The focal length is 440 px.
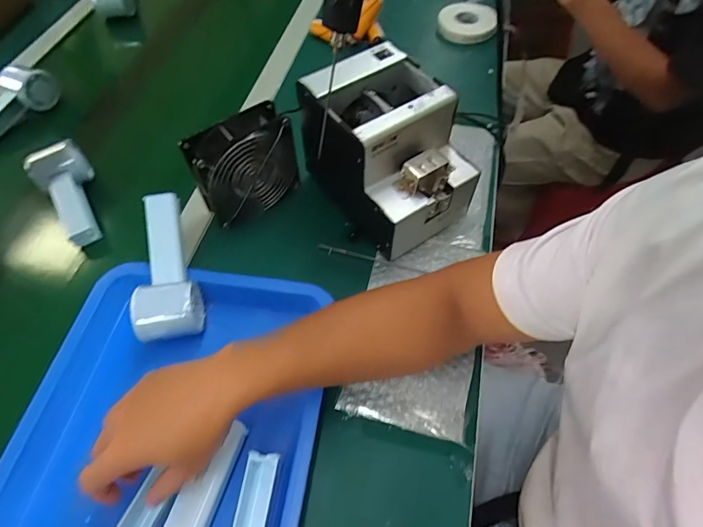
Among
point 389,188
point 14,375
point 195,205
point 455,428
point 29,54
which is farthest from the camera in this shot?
point 29,54

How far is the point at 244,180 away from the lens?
0.506 metres

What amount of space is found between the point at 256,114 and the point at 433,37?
1.403 ft

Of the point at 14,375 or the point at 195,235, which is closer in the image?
the point at 195,235

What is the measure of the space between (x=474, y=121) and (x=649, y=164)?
0.481m

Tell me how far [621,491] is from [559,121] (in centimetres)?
80.4

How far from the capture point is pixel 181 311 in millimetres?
430

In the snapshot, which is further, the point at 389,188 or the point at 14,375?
the point at 14,375

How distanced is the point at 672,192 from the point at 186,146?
43.2 centimetres

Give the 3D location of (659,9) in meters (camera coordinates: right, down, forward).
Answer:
(0.483, -0.399, 0.686)

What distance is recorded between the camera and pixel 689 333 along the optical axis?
23.0cm

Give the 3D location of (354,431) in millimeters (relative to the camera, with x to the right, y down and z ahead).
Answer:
(3, 159, 413)

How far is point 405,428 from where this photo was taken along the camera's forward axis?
41.5 centimetres

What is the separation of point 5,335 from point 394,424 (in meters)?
0.694

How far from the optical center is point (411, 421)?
417 millimetres

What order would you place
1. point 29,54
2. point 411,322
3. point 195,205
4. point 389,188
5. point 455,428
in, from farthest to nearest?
1. point 29,54
2. point 195,205
3. point 389,188
4. point 455,428
5. point 411,322

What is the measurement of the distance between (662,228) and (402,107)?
267mm

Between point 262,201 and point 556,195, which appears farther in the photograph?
point 556,195

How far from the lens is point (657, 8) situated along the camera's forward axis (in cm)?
68.8

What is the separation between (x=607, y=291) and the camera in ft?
0.911

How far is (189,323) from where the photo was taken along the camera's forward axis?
0.435 meters

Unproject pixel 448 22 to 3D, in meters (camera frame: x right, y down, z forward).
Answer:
(0.168, -0.417, 0.754)

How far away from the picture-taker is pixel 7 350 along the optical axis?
0.731 m
